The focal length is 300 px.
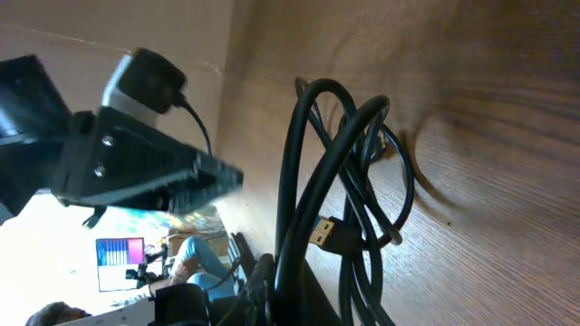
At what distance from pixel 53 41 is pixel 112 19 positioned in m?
0.14

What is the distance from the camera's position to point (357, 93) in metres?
0.30

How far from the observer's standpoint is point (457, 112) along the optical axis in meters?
0.20

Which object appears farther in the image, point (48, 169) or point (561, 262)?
point (48, 169)

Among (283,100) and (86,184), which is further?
(283,100)

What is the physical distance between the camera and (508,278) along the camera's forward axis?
0.17 meters

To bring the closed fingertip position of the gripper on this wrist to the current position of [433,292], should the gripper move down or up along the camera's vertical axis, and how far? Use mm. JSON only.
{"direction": "down", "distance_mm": 59}

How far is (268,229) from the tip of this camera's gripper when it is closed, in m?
0.41

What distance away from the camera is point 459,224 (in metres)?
0.20

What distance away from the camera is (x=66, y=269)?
2189 millimetres

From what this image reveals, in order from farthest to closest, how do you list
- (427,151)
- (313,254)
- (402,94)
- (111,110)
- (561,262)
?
1. (313,254)
2. (402,94)
3. (427,151)
4. (111,110)
5. (561,262)

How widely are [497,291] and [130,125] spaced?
25.1 centimetres

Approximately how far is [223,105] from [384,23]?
0.63 meters

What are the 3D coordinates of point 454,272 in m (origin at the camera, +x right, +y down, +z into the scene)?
(0.113, 0.075, 0.197)

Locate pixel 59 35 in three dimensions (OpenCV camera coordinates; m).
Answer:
(-0.546, -0.303, 0.697)

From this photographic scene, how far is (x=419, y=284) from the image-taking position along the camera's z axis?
22.2 cm

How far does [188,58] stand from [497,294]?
0.85 m

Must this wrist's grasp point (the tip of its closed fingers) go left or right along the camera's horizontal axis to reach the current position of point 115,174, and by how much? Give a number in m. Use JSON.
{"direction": "left", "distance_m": 0.110}

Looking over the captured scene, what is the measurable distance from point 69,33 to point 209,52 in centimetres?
33.3

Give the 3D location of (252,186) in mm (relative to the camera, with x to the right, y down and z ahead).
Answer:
(-69, 49, 581)

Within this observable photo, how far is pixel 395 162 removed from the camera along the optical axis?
0.25 metres

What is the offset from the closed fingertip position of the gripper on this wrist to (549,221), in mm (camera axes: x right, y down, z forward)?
(137, -4, 58)

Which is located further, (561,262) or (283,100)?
(283,100)

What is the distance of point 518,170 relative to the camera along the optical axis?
16.6cm

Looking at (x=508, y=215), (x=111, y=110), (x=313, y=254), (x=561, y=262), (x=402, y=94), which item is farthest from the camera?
(x=313, y=254)

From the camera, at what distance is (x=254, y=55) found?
2.007 feet

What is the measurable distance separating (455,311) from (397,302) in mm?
52
